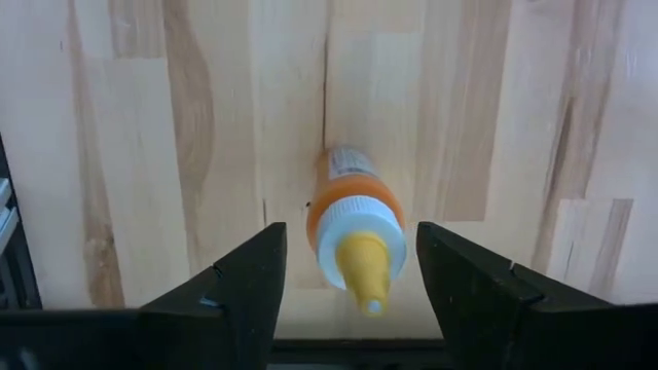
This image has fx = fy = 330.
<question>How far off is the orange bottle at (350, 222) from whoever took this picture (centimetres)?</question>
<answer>About 9.8cm.</answer>
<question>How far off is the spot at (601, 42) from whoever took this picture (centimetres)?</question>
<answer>About 17.2cm.</answer>
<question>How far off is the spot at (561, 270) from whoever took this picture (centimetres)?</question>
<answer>About 20.7cm.</answer>
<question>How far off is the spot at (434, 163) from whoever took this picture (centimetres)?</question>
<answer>About 18.9cm.</answer>
